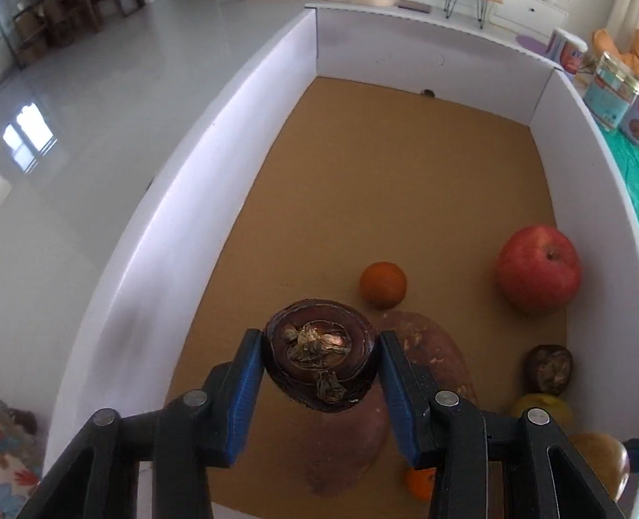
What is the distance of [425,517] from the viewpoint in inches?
5.70

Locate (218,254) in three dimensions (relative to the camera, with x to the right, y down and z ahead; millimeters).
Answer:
(-76, -4, 229)

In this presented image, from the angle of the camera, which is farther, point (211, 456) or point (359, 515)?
point (359, 515)

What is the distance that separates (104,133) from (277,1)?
1.75 meters

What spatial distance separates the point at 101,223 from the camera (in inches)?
37.21

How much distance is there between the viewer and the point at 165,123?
117.9cm

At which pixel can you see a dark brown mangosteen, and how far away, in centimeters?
(323, 364), 10.4 centimeters

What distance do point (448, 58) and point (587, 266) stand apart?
26.1cm

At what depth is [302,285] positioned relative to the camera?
0.731 ft

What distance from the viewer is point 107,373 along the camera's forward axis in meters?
0.12

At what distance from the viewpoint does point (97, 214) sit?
0.96 metres

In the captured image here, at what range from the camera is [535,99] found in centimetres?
28.0

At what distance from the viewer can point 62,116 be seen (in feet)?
4.38

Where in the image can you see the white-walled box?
[246, 123]

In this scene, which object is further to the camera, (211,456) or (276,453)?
(276,453)

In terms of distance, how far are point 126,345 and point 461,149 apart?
0.33m

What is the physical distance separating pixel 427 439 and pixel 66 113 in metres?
2.27

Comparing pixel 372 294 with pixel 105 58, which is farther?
pixel 105 58

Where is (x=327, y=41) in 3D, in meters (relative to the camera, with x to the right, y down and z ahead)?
(0.010, -0.254, 0.304)
